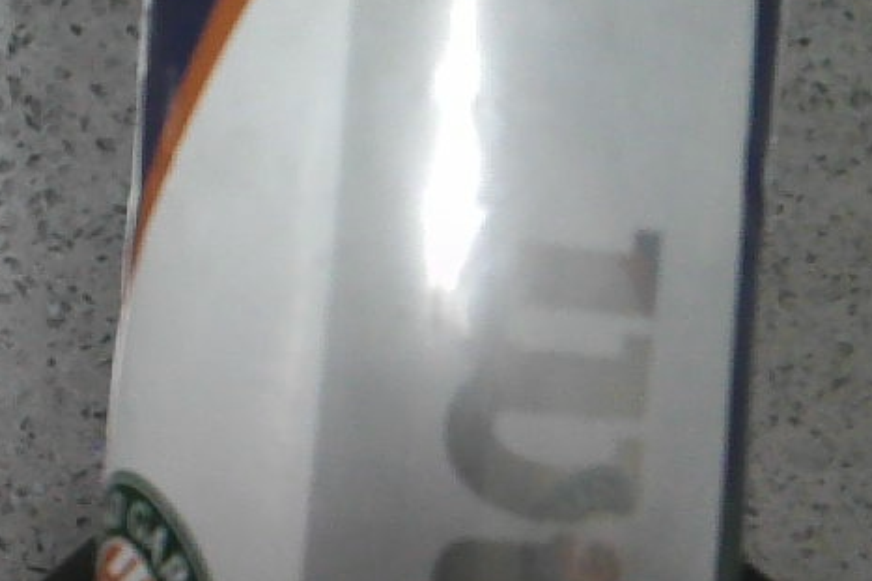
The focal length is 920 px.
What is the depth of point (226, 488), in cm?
8.0
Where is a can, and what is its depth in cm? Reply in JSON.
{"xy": [449, 383], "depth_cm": 7.9}
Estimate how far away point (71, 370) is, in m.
0.147
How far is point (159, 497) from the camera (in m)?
0.083
